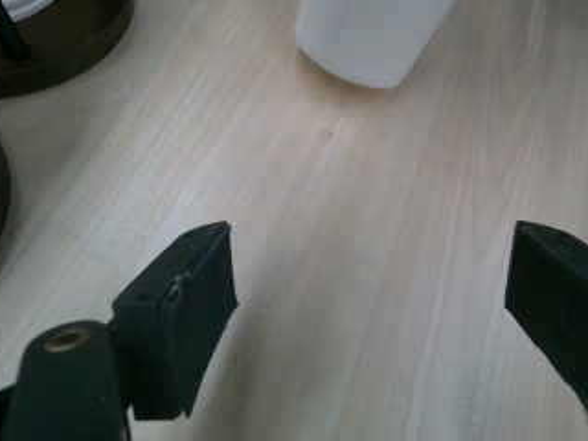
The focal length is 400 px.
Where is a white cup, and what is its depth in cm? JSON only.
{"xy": [362, 37], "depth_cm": 15.3}
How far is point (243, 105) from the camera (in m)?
0.17
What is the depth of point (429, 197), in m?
0.17
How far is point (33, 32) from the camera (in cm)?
14.4
